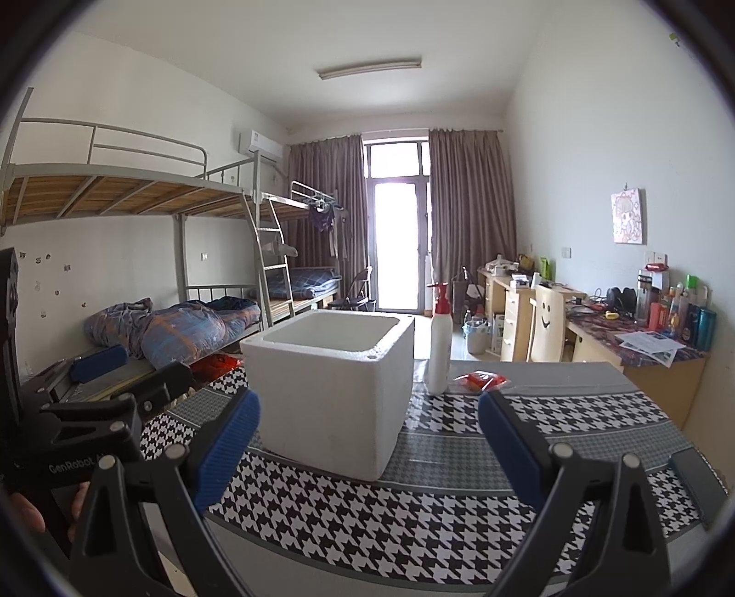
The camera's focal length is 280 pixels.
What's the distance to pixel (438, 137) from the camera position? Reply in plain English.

Pixel (438, 137) sits about 11 ft away.

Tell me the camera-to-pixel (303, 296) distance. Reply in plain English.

About 10 ft.

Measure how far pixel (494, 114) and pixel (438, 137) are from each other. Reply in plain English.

It's about 3 ft.

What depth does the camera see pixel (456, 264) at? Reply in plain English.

It's about 12 ft away.

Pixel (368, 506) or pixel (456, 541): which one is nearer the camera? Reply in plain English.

The nearer one is pixel (456, 541).

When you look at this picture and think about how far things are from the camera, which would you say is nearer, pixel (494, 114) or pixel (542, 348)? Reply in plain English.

Looks like pixel (542, 348).

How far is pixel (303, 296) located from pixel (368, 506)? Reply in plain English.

Best guess: 10 ft.

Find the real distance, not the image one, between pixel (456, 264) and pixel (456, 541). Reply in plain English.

Roughly 12 ft.

